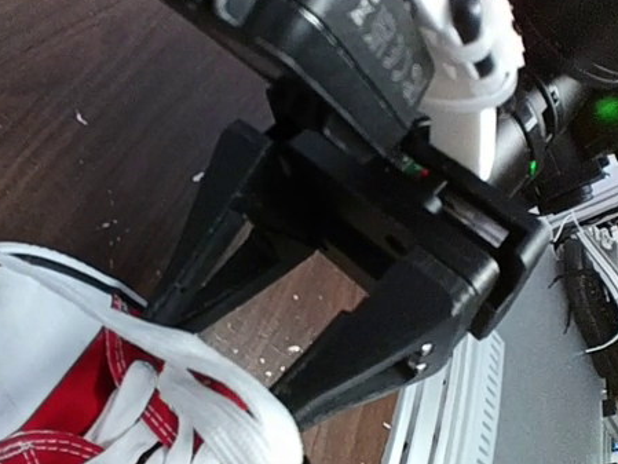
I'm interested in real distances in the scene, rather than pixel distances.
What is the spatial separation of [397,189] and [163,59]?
190 mm

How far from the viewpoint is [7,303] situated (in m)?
0.114

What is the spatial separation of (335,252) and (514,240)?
74mm

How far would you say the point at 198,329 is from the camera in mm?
154

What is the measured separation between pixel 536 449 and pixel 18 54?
526 millimetres

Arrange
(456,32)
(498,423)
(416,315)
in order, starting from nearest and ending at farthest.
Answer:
(456,32) < (416,315) < (498,423)

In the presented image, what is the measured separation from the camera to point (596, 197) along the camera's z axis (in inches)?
24.54

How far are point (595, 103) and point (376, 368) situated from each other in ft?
0.520

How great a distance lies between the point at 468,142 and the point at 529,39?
0.053m

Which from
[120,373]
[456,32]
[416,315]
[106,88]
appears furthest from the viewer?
[106,88]

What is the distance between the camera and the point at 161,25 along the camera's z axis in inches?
10.21

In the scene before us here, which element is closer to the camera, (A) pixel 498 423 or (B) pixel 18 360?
(B) pixel 18 360

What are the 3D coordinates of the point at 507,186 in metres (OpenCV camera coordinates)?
(0.066, -0.015, 0.144)

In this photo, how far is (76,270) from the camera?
0.134m

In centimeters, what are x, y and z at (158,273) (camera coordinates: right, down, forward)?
(-6.8, 1.9, 20.1)

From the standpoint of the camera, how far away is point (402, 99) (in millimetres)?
81

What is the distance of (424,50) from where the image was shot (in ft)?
0.257

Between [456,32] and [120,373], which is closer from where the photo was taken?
[456,32]

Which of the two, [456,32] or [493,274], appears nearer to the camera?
[456,32]

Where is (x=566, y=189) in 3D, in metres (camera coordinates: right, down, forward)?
(0.229, -0.038, 0.368)

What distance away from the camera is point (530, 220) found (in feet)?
0.363

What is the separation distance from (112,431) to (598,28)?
7.29 inches

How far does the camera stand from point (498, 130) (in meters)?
0.138
